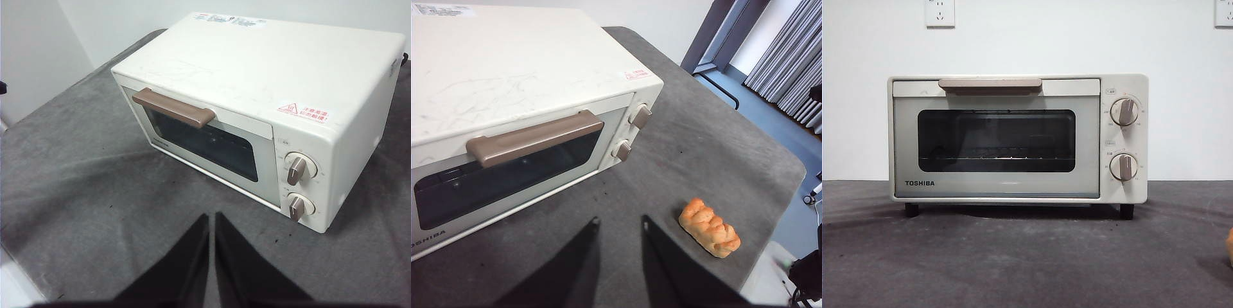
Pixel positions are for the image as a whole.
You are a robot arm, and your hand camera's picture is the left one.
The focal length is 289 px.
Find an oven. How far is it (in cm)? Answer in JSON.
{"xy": [270, 83], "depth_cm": 34.4}
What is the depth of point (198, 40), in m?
0.471
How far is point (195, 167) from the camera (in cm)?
53.6
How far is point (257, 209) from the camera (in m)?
0.466
